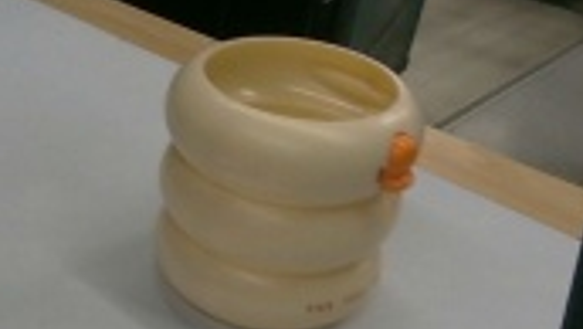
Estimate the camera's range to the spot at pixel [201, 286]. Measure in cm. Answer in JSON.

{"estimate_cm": 31.0}

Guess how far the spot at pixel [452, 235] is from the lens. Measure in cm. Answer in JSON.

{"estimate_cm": 41.3}

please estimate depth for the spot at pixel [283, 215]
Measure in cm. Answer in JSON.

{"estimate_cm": 28.6}

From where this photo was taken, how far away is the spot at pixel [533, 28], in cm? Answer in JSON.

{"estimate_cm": 308.5}

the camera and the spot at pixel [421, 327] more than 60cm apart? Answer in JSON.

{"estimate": false}

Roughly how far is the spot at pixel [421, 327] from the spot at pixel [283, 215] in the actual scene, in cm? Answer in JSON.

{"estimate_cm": 9.9}

